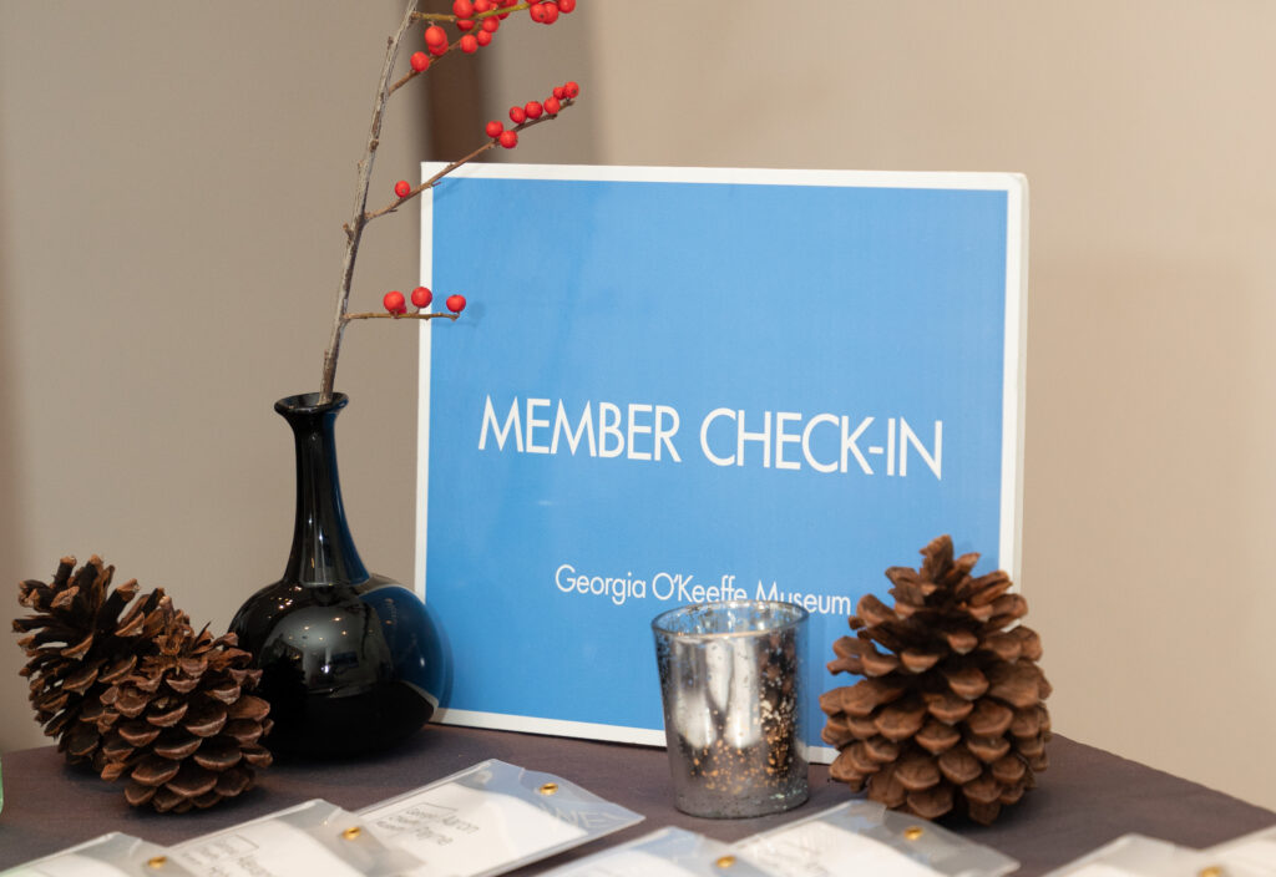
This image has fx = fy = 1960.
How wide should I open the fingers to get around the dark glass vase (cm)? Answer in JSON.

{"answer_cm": 7.6}

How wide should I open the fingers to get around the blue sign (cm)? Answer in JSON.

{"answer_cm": 26.3}

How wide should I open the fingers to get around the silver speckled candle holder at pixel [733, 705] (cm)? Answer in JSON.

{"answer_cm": 5.0}

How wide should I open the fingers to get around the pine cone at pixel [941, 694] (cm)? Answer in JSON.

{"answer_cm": 7.9}

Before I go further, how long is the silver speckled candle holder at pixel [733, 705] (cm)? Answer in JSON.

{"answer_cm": 7.8}

